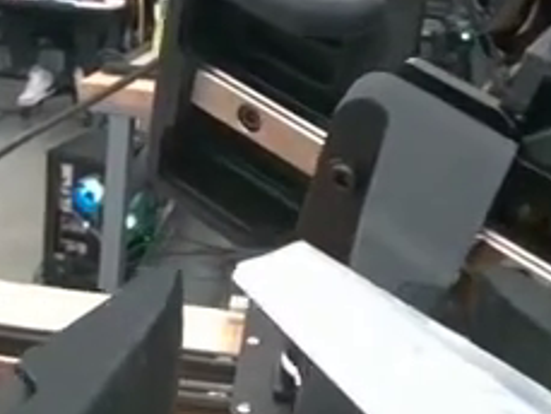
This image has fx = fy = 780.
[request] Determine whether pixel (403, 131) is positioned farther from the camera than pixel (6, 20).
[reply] nope
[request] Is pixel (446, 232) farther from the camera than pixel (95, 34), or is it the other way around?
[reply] pixel (95, 34)
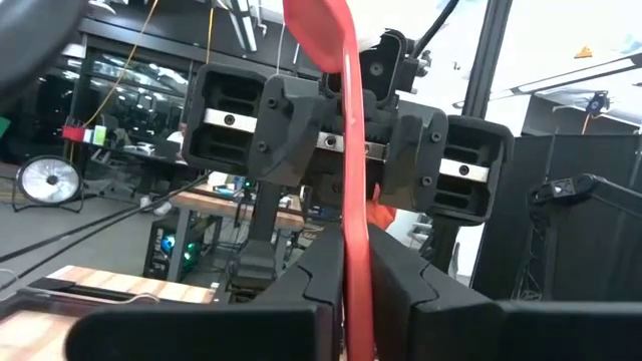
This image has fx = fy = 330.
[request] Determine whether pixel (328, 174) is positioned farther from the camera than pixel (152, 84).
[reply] nope
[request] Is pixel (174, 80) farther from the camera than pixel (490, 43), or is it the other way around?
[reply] pixel (174, 80)
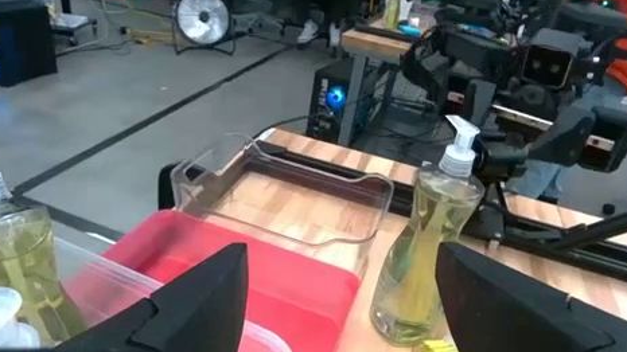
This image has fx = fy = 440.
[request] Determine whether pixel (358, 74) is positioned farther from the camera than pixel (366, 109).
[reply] nope
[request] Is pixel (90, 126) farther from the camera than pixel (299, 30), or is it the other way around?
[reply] pixel (299, 30)
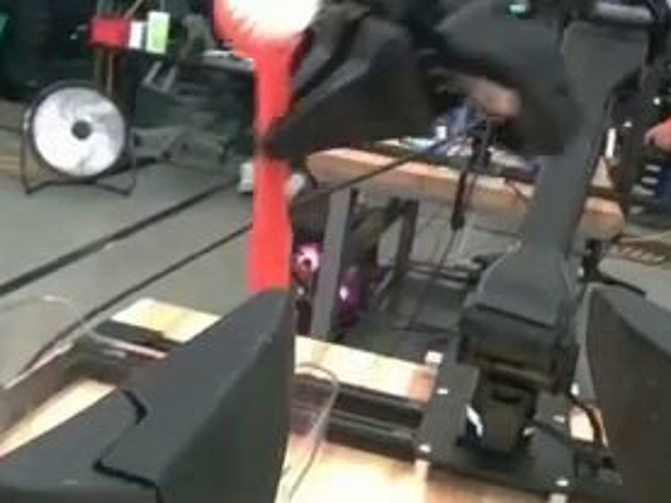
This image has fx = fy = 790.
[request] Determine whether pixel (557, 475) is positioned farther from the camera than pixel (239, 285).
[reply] nope
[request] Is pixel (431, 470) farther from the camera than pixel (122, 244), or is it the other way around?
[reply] pixel (122, 244)
